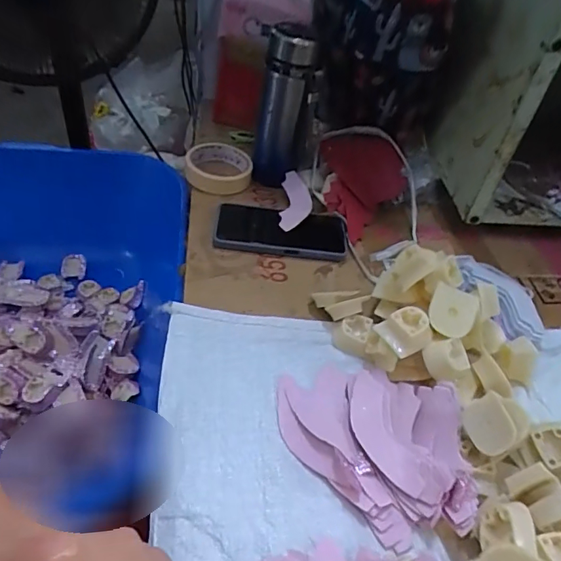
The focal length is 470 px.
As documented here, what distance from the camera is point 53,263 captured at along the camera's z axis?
820mm

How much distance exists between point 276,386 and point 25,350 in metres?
0.360

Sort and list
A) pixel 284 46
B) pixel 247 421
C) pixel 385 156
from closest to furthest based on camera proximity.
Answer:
1. pixel 247 421
2. pixel 284 46
3. pixel 385 156

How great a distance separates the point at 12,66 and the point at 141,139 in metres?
0.455

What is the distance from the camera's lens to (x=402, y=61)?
552 mm

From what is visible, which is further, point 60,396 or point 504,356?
point 60,396

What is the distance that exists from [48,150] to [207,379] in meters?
0.553

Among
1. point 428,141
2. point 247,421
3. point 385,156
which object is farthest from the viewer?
point 428,141

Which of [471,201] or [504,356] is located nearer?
[504,356]

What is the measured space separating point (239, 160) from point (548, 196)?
1.375ft

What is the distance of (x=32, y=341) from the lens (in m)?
0.593

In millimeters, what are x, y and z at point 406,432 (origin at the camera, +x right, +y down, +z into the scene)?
(108, 131, 401)

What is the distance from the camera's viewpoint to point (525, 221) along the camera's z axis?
0.597m

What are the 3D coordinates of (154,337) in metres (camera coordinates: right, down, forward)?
(-0.179, 0.081, 0.665)

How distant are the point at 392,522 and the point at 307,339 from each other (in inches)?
7.20

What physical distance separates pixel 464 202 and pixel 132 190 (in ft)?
1.774

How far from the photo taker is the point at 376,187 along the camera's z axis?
2.025 feet

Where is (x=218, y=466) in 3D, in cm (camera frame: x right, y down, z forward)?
(-5.0, 15.0, 37.5)

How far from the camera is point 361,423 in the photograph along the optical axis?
40.6 cm

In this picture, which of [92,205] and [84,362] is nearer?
[84,362]

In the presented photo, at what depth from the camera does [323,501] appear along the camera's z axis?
1.189 ft

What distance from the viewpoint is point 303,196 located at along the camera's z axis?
65.2 cm

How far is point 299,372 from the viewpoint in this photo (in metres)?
0.447
